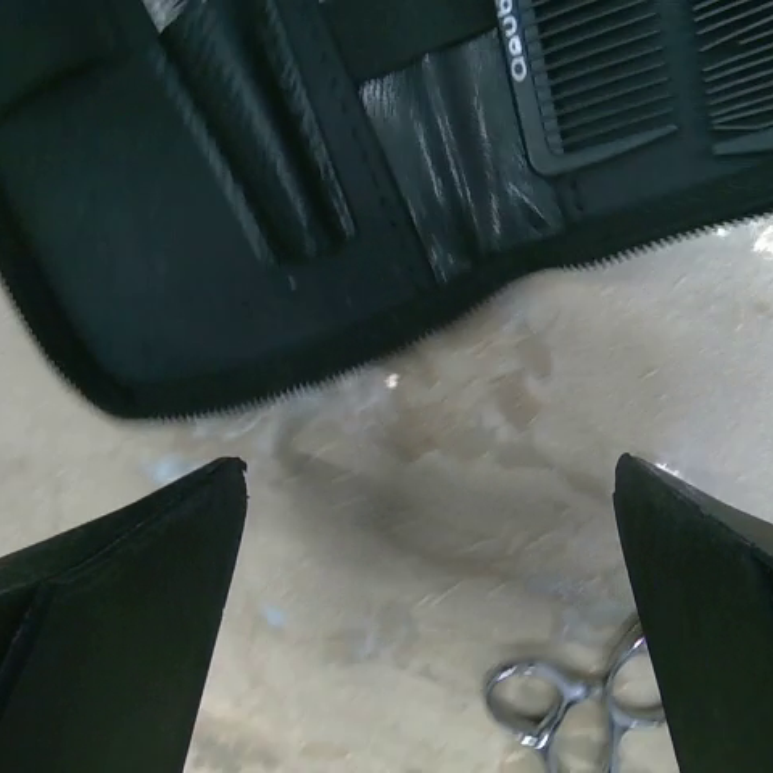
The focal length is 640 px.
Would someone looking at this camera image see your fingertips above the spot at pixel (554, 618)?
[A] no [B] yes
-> B
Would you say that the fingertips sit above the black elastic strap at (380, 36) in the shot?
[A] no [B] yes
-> A
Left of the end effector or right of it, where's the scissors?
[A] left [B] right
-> B
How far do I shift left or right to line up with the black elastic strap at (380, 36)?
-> left by 10 mm
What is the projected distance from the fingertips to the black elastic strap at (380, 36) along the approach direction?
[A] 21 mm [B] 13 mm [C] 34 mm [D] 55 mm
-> D
